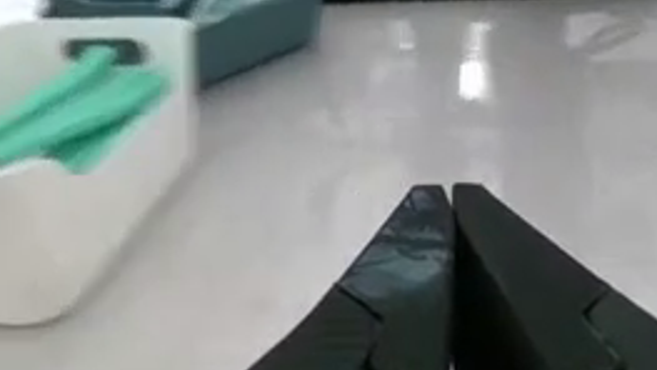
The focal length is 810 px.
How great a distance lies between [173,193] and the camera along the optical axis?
0.47 metres

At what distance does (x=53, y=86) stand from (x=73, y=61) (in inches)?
1.79

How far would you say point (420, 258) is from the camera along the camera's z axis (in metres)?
0.08

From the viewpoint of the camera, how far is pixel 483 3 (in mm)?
693

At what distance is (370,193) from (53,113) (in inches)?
7.34

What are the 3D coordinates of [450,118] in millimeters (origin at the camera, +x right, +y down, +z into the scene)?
(78, -43, 512)

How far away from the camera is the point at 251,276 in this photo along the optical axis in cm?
39.6

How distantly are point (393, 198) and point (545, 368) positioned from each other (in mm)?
377

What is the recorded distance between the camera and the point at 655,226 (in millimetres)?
393

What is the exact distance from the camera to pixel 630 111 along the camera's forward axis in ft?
1.63

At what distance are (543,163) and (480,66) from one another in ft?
0.47

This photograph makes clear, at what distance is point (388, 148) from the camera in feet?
1.60

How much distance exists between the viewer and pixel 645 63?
552mm

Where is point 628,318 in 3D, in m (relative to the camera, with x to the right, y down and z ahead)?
(0.025, 0.011, 0.069)

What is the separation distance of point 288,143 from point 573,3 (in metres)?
0.31

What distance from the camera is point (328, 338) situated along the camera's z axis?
0.07 m

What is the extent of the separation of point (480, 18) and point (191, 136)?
29.2 cm

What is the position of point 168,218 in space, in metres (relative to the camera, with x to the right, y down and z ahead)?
(-0.086, 0.017, 0.449)
